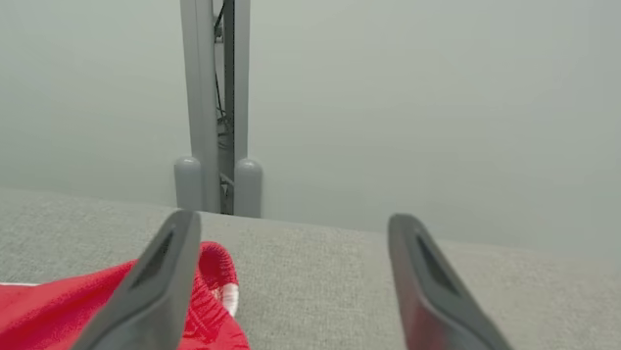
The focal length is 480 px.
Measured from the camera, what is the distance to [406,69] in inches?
22.25

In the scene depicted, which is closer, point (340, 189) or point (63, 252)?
point (63, 252)

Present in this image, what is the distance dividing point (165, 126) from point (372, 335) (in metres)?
0.45

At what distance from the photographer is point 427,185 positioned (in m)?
0.64

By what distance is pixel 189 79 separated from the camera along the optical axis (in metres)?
0.59

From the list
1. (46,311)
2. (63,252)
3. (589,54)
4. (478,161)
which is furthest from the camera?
(478,161)

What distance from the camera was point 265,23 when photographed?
556 millimetres

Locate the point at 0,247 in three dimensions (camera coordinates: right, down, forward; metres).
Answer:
(-0.202, 0.047, 0.303)

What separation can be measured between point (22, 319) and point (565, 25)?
0.56 metres

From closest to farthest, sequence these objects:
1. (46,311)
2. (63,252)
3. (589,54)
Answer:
1. (46,311)
2. (63,252)
3. (589,54)

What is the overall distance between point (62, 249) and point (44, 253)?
0.42 inches

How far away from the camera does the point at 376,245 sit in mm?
348

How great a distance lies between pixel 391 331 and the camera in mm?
270

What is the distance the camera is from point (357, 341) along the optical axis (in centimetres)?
26.1

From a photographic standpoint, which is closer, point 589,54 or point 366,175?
point 589,54

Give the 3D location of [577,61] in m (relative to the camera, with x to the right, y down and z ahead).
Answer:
(0.296, -0.126, 0.539)

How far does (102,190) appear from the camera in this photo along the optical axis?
2.243ft

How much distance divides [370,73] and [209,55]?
0.20 meters

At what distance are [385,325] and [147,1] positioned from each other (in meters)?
0.46

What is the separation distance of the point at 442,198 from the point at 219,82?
330mm

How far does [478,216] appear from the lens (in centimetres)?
65.6

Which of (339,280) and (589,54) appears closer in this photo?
(339,280)

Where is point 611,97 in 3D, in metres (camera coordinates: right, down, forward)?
(0.345, -0.089, 0.555)
